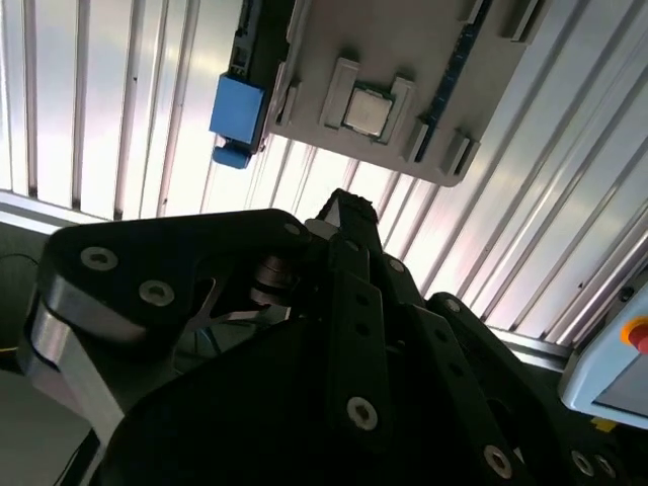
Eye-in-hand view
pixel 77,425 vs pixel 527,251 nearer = pixel 527,251
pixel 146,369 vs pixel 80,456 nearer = pixel 146,369
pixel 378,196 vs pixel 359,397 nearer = pixel 359,397
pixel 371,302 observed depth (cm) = 9
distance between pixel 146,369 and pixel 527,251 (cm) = 41
